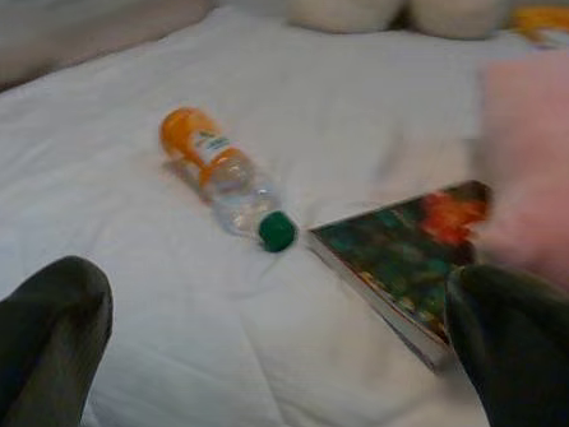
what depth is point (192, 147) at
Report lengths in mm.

491

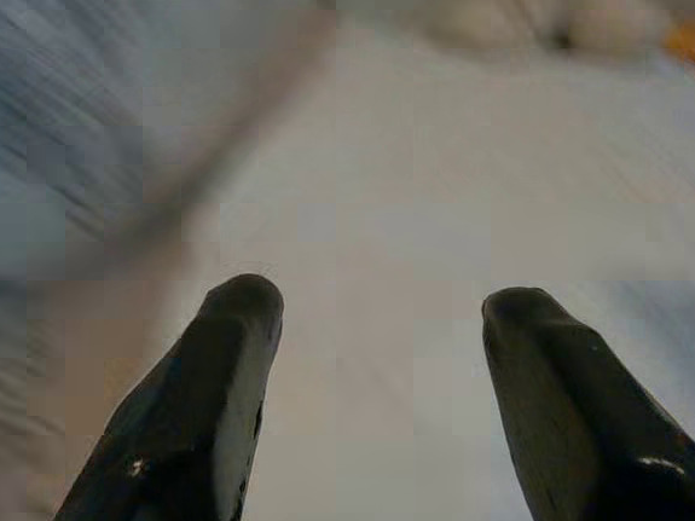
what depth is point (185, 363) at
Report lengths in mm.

69

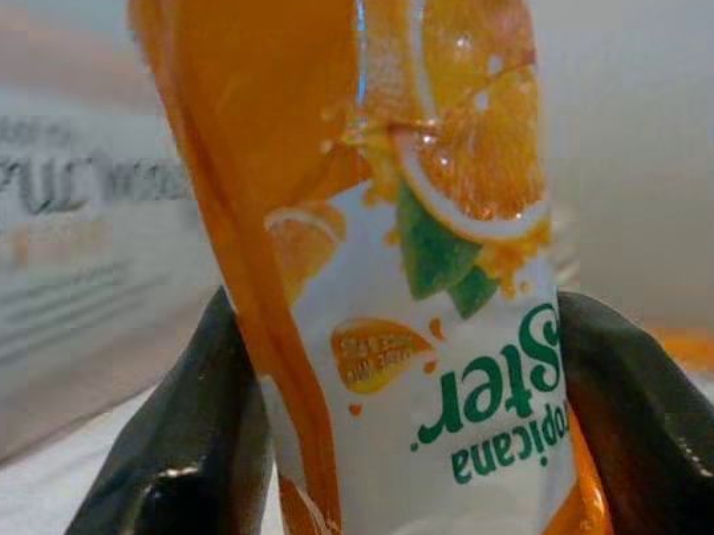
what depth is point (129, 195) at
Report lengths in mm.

758

